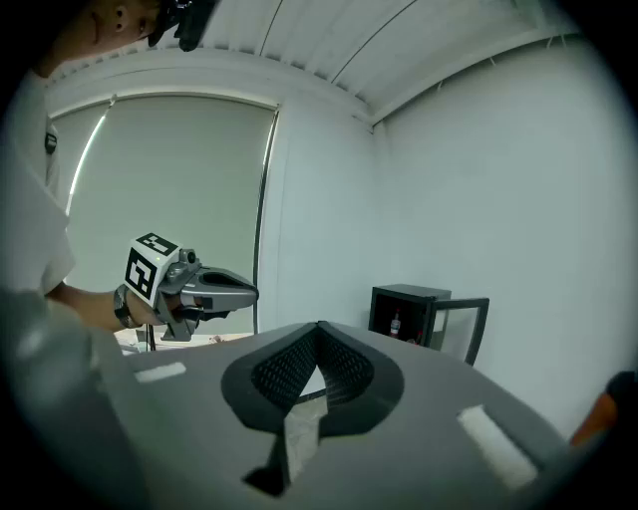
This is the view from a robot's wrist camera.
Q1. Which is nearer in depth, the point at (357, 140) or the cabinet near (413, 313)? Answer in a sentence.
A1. Between the point at (357, 140) and the cabinet near (413, 313), the lens is nearest to the cabinet near (413, 313).

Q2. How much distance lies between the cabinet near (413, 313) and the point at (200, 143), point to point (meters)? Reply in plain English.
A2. Straight-line distance, the cabinet near (413, 313) to the point at (200, 143): 1.793 meters.

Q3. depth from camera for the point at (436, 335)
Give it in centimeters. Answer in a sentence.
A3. The depth of the point at (436, 335) is 51.9 centimeters.

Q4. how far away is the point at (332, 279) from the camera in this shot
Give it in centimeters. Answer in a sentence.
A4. Seen from the camera, the point at (332, 279) lies at a depth of 103.4 centimeters.

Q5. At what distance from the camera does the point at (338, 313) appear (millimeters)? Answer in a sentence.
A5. The point at (338, 313) sits 1062 millimeters from the camera.

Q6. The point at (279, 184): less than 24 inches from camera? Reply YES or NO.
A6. NO.

